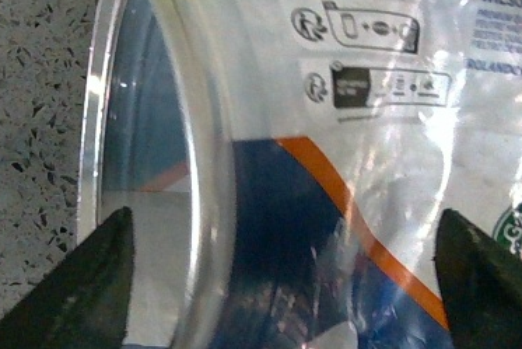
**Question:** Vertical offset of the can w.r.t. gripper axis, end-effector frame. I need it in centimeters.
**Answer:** up: 2.2 cm

